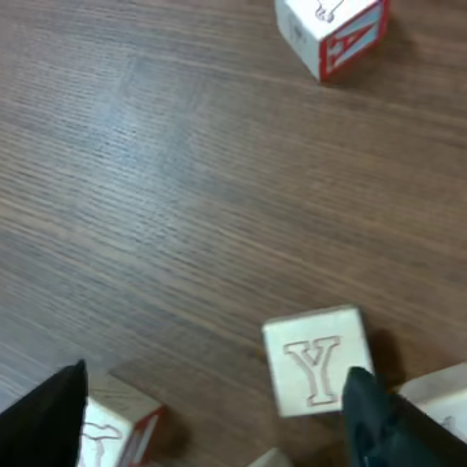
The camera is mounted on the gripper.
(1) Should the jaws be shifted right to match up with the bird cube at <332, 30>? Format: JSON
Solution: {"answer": true}
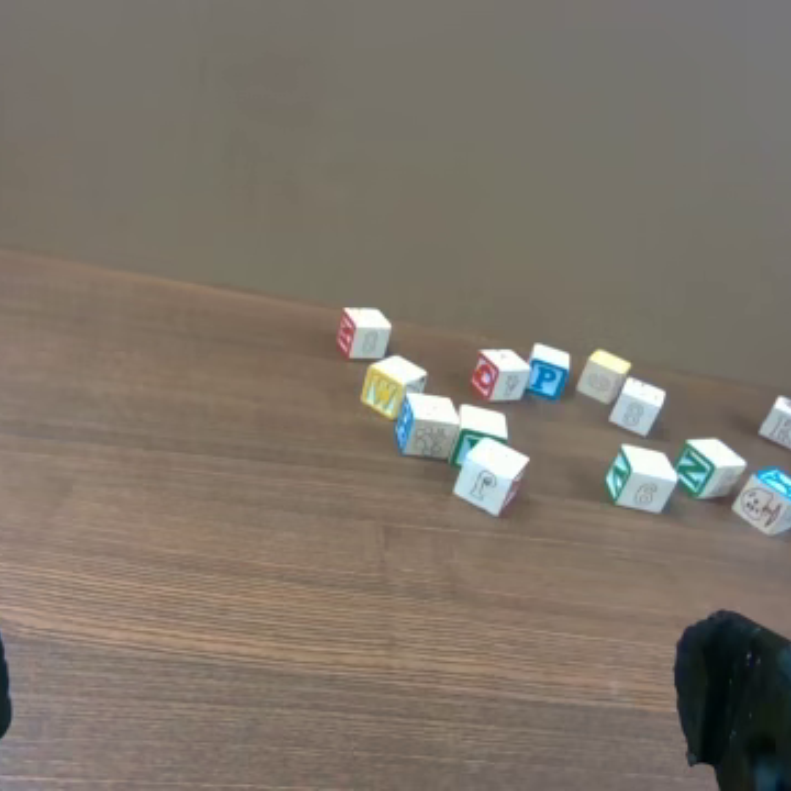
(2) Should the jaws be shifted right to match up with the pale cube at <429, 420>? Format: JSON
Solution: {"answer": true}
